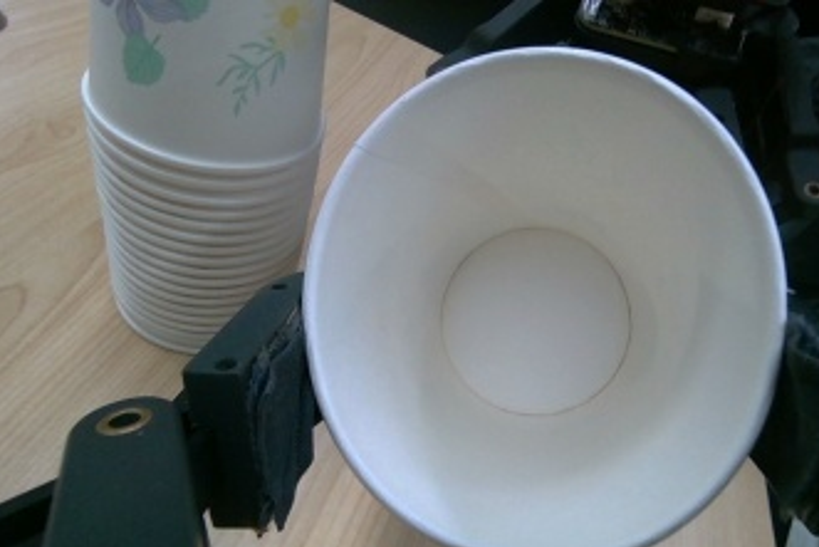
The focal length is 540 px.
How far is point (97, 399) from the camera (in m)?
0.19
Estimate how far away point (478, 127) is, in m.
0.09
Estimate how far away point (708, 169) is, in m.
0.08
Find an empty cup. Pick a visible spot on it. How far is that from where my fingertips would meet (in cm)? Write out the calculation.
Where the fingertips would meet: pixel (508, 306), depth ≈ 11.2 cm
Empty cup: pixel (538, 308), depth ≈ 13.0 cm
Ahead = object depth - fingertip depth = 13.0 - 11.2 = 1.8 cm
Right of the fingertips ≈ 0.9 cm
Down from the fingertips ≈ 0.1 cm
Total distance = √(ahead² + right² + down²) = √(1.8² + 0.9² + 0.1²) = 2.0 cm
